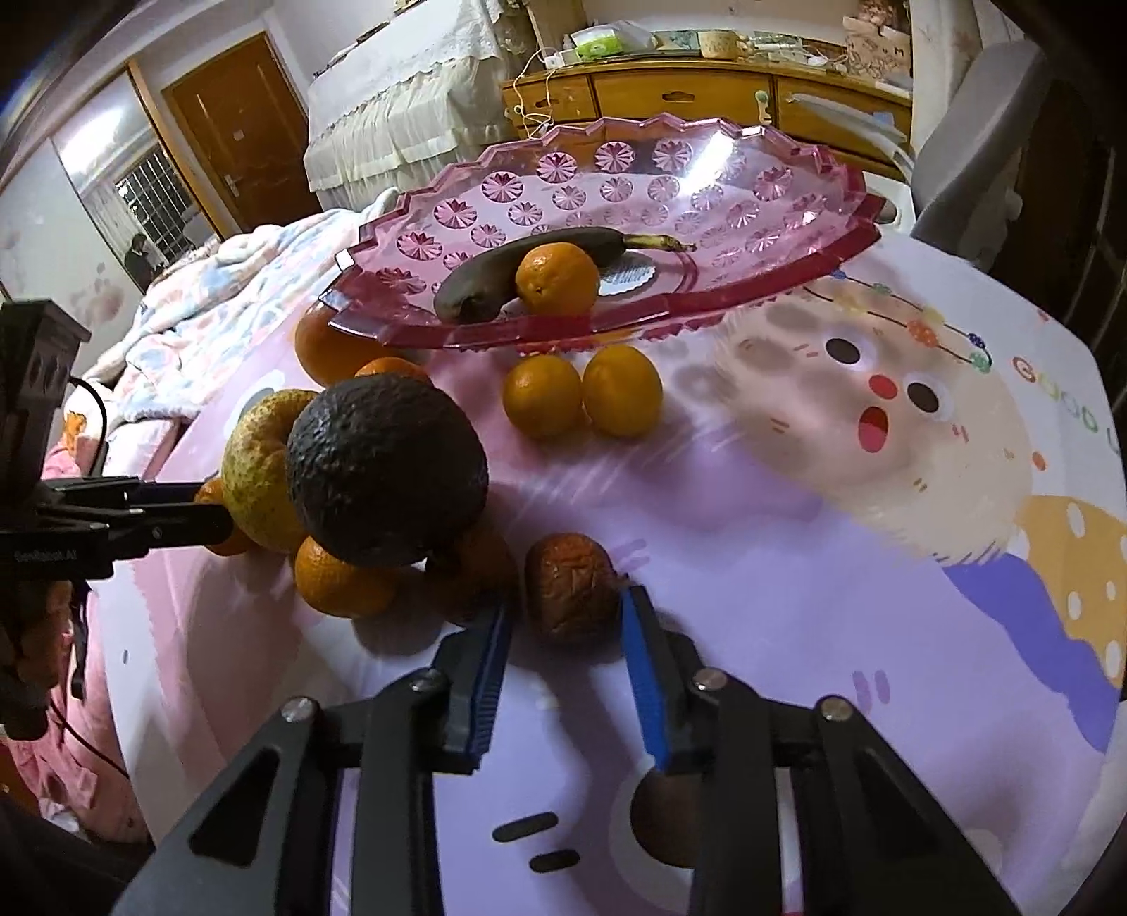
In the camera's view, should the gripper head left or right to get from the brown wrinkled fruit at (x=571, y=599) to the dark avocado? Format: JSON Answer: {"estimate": "left"}
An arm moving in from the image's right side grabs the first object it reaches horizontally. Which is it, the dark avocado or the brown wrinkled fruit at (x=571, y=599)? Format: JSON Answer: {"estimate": "the brown wrinkled fruit"}
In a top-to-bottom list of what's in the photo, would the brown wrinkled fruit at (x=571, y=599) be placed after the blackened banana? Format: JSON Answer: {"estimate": "yes"}
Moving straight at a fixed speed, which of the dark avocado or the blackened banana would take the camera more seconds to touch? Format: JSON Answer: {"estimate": "the blackened banana"}
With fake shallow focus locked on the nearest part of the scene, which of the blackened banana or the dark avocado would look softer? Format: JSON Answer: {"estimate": "the blackened banana"}
